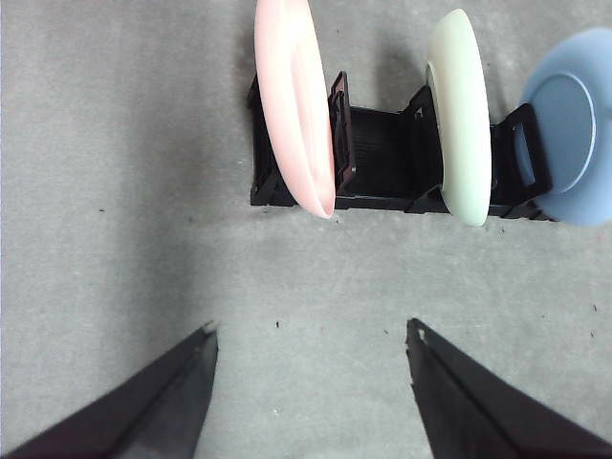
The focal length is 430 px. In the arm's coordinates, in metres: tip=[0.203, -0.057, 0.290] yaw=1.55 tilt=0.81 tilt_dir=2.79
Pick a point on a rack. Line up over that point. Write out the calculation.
Rack: at (382, 162)
Where the gripper would land: (208, 387)
Gap right in the image ≈ 0.162 m
Gap up in the image ≈ 0.229 m
Image right, in the arm's axes = (cos(yaw), sin(yaw)) = (cos(1.55), sin(1.55)) = (0.021, 1.000)
Image up, in the arm's axes = (-sin(yaw), cos(yaw)) = (-1.000, 0.021)
Move = gap right · image right + gap up · image up = 0.162 · (0.021, 1.000) + 0.229 · (-1.000, 0.021) = (-0.226, 0.167) m
Target = tip + move = (0.203, -0.057) + (-0.226, 0.167) = (-0.023, 0.110) m
Length of the move = √((-0.226)² + 0.167²) = 0.281 m
Lined up to begin with (within 0.02 m)? 0.281 ≥ 0.02, so no
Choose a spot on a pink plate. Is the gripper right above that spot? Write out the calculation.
Pink plate: at (295, 106)
Where the gripper would land: (208, 387)
Gap right in the image ≈ 0.023 m
Gap up in the image ≈ 0.164 m
Image right, in the arm's axes = (cos(yaw), sin(yaw)) = (cos(1.55), sin(1.55)) = (0.021, 1.000)
Image up, in the arm's axes = (-sin(yaw), cos(yaw)) = (-1.000, 0.021)
Move = gap right · image right + gap up · image up = 0.023 · (0.021, 1.000) + 0.164 · (-1.000, 0.021) = (-0.164, 0.026) m
Target = tip + move = (0.203, -0.057) + (-0.164, 0.026) = (0.039, -0.031) m
Length of the move = √((-0.164)² + 0.026²) = 0.166 m
Lined up (within 0.02 m)? 0.166 ≥ 0.02, so no
